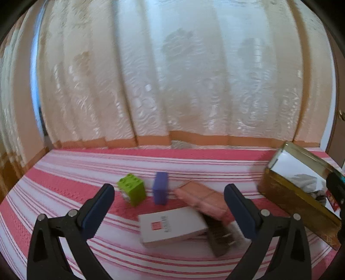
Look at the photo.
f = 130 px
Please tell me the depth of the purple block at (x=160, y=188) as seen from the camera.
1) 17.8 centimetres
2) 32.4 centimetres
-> 1
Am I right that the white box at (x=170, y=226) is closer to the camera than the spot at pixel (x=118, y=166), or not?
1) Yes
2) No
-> 1
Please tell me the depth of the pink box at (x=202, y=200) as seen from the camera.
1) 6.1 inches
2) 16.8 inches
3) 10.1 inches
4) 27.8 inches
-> 1
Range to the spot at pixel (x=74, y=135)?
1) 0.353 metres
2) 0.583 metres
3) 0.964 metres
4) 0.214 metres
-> 1
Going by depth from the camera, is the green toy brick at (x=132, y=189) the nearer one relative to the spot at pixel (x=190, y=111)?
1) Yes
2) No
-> 1
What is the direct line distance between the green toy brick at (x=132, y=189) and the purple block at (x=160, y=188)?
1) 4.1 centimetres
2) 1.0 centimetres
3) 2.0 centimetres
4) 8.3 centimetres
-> 1
